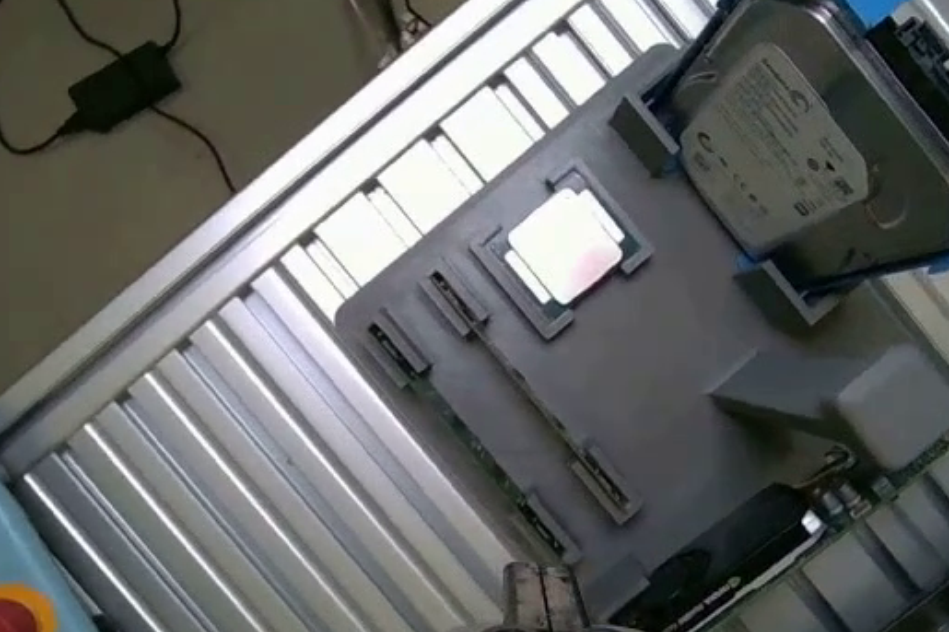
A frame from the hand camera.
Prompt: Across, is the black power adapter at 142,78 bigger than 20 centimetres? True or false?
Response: False

